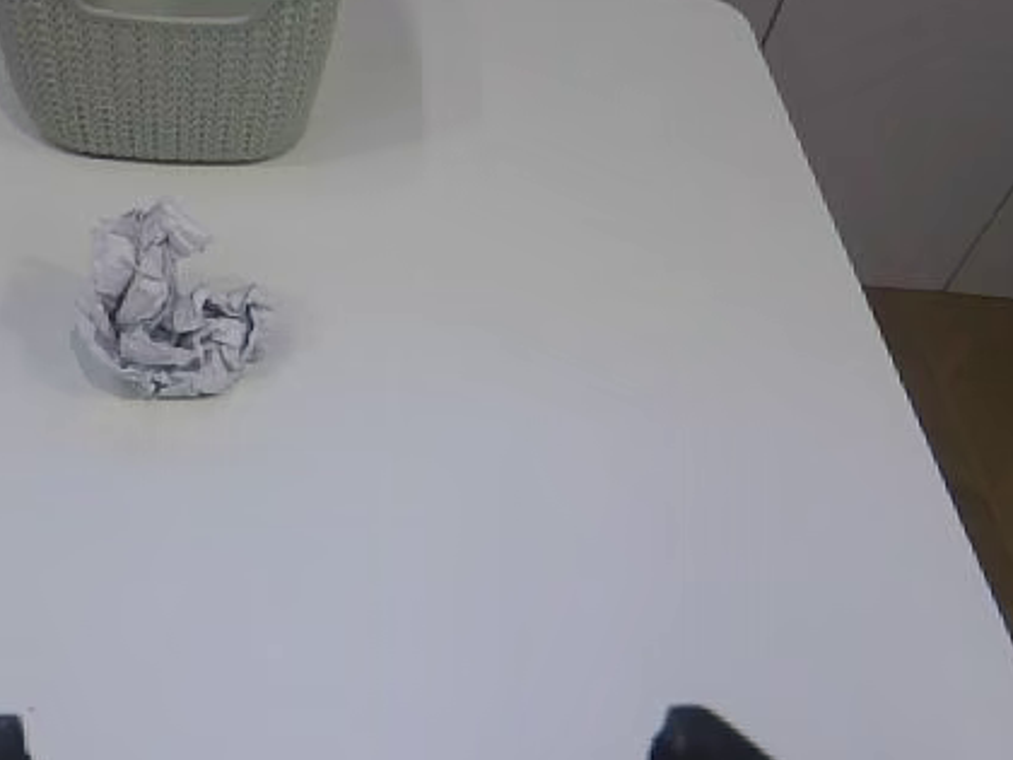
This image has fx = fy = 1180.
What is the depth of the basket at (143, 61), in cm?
49.3
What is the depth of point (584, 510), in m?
0.43
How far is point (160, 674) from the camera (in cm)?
37.1
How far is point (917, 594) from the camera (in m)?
0.42
